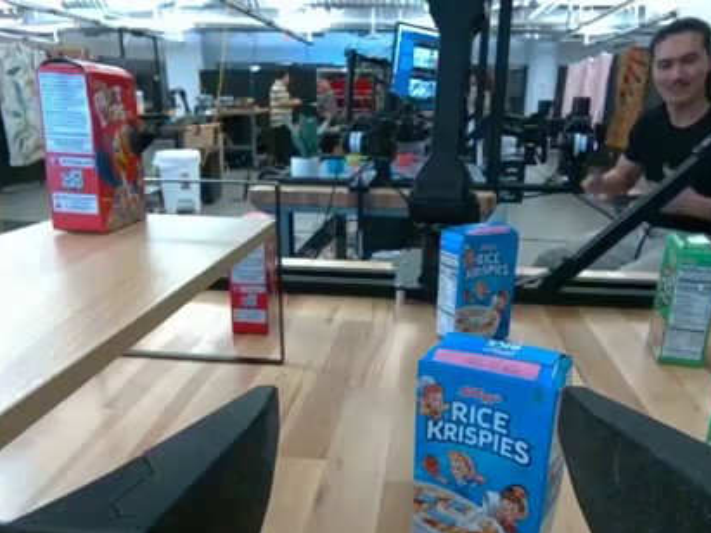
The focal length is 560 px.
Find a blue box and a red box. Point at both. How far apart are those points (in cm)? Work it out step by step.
Blue box: pixel (488, 457), depth ≈ 29.4 cm
Red box: pixel (85, 89), depth ≈ 40.9 cm
Difference across the image ≈ 36.4 cm
Depth difference = 40.9 - 29.4 = 11.5 cm
Total distance = √(difference across the image² + depth difference²) = √(36.4² + 11.5²) = 38.2 cm
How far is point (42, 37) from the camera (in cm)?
411.5
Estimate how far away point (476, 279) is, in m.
0.601
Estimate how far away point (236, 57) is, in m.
3.895
